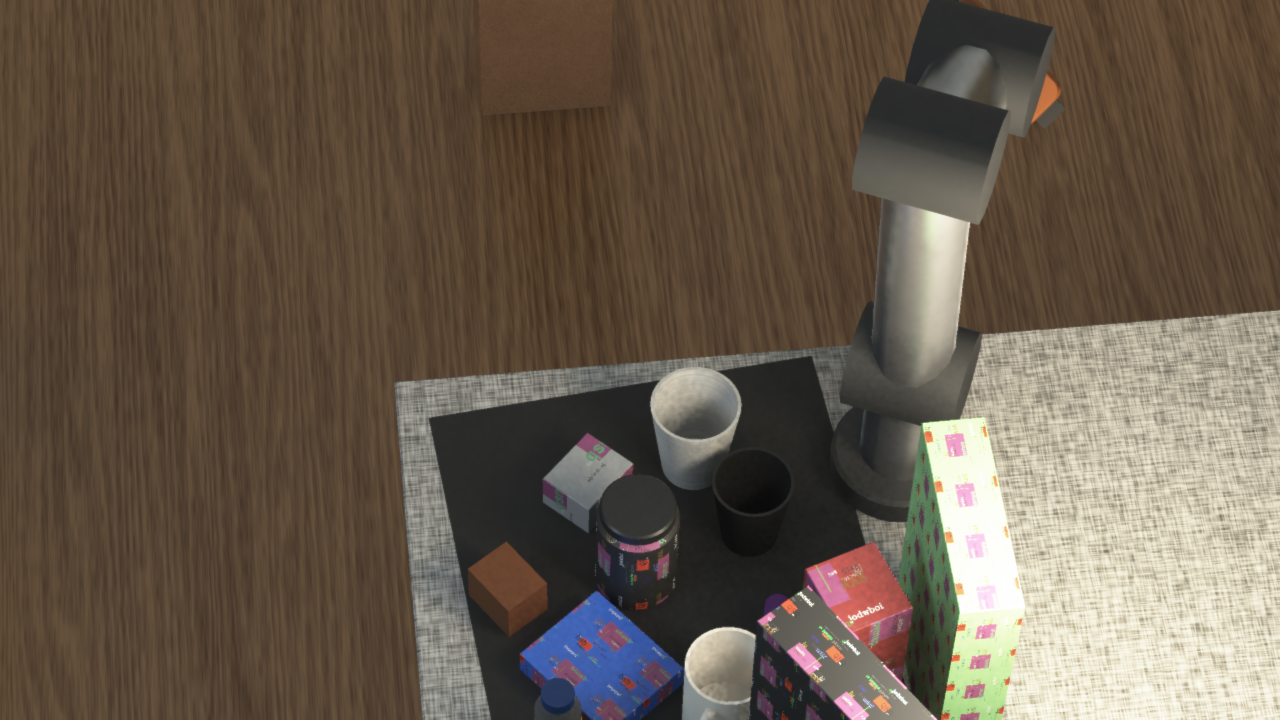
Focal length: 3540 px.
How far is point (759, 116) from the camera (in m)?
4.695
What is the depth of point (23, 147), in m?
4.645
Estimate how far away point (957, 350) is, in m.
3.199
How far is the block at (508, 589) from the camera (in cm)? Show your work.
Physical size: about 7.4 cm
Endpoints: (480, 560), (535, 617)
Size in the image = sqrt((535 - 480)^2 + (617 - 560)^2) = 79 px
Distance = focal length * physical size / size in the image = 3540 * 7.4 / 79 = 331.6 cm
